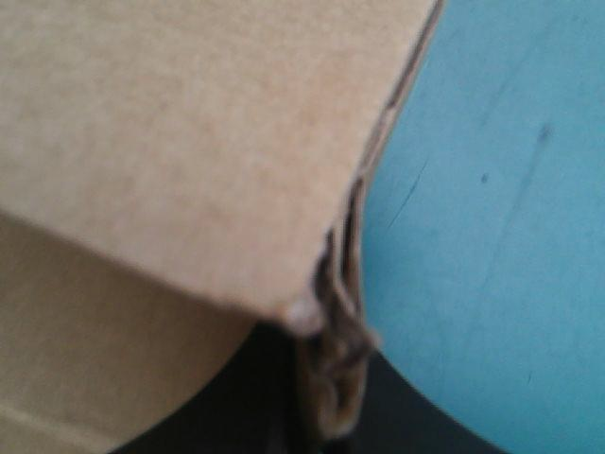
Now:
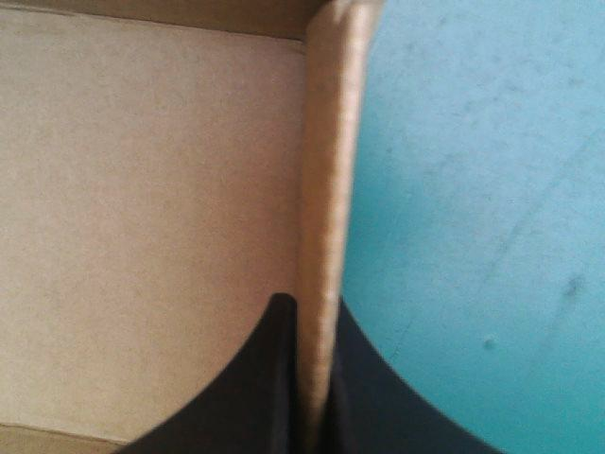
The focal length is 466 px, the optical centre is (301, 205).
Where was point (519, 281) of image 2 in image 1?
[510, 128]
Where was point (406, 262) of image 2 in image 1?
[426, 112]
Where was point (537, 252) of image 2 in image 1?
[523, 105]
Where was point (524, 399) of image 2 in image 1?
[516, 227]
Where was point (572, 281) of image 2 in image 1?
[550, 129]
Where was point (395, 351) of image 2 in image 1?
[416, 185]
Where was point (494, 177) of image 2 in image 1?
[491, 47]
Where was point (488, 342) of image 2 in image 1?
[487, 178]
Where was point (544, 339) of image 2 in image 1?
[531, 176]
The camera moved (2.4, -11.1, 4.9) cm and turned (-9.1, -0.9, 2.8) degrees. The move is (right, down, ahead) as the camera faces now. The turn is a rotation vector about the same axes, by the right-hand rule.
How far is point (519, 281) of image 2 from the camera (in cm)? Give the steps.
Match in image 1: (510, 128)
Lens distortion: small
With the camera's turn undone = (510, 128) rotated by (9.1, 0.9, -2.8) degrees = (522, 37)
Parallax in y = 37 − 281 = -244 px
Pixels from centre = 37 − 205 = -168 px
Depth = (focal length × move down − pixels from centre × move ahead) / parallax = (466 × (-11.1) − (-168) × 4.9) / (-244) = (-5172.6 − (-823.2)) / (-244) = -4349.4 / (-244) = 17.8 cm
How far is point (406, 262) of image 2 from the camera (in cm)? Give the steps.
Match in image 1: (426, 112)
Lens distortion: small
With the camera's turn undone = (426, 112) rotated by (9.1, 0.9, -2.8) degrees = (433, 25)
Parallax in y = 25 − 262 = -237 px
Pixels from centre = 25 − 205 = -180 px
Depth = (focal length × move down − pixels from centre × move ahead) / parallax = (466 × (-11.1) − (-180) × 4.9) / (-237) = (-5172.6 − (-882)) / (-237) = -4290.6 / (-237) = 18.1 cm
